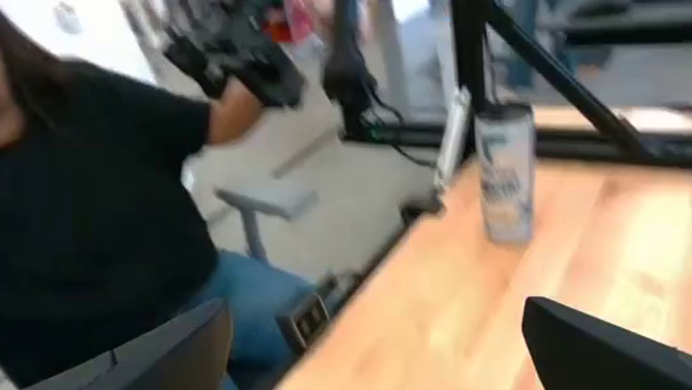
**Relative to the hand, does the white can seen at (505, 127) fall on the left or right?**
right

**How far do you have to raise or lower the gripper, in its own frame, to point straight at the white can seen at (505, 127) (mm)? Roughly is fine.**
Roughly 12 millimeters up.

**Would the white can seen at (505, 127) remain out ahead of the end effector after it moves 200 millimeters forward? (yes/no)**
Yes

